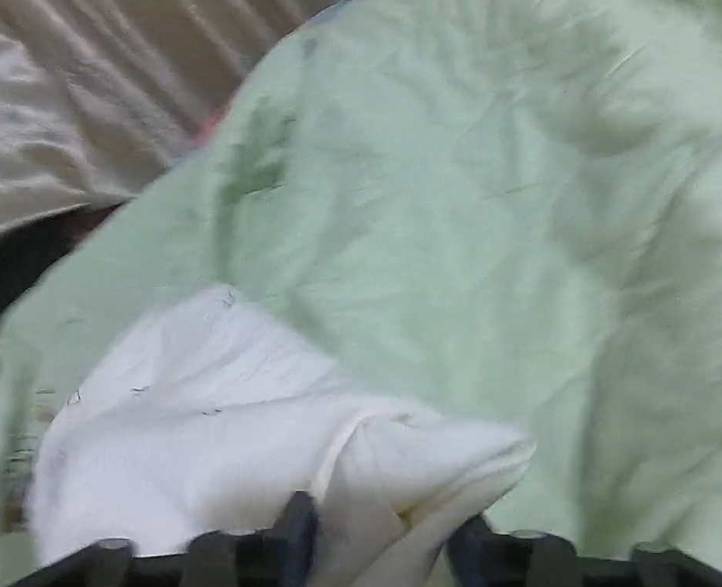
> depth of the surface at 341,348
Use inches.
12.0 inches.
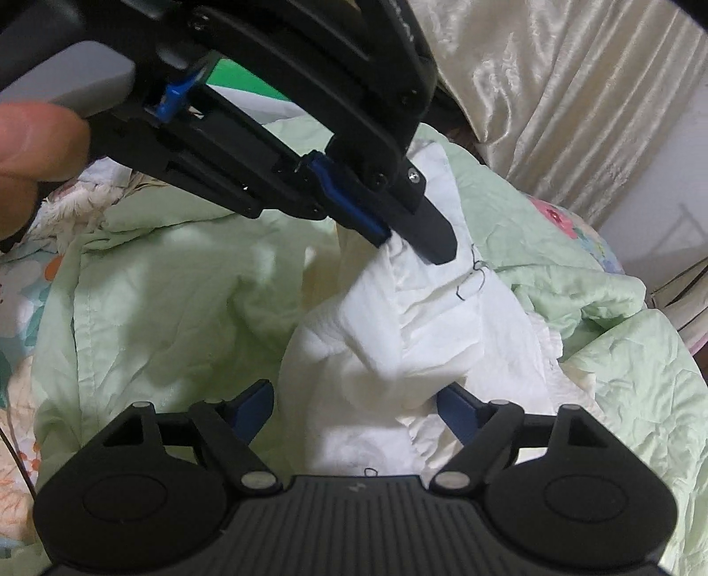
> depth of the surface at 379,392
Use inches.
4.6 inches.
